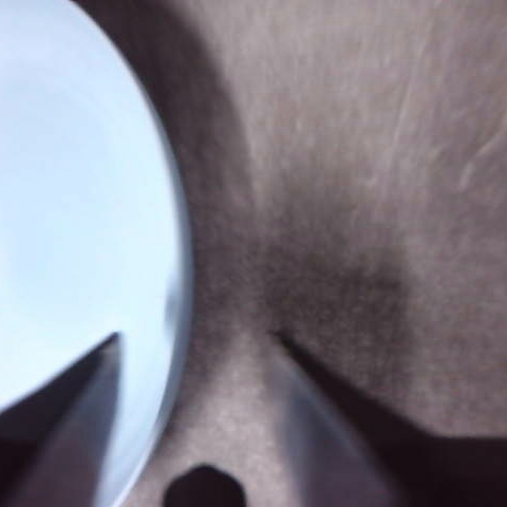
- What is the separation between the fingertips and the blue plate near <11, 210>? Use cm. Roughly is fine.
= 10
